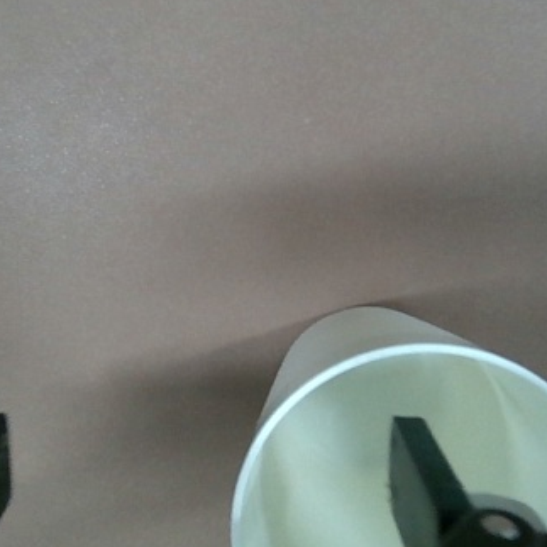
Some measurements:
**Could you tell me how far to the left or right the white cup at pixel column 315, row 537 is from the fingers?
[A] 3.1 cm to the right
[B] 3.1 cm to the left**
A

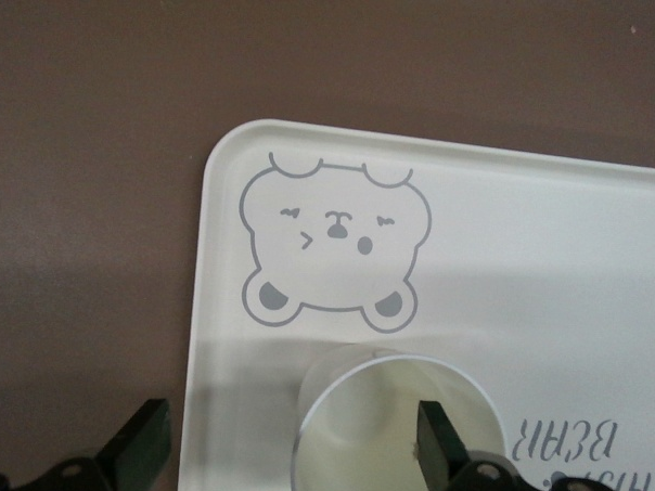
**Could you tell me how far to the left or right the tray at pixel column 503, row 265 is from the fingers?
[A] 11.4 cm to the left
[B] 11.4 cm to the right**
B

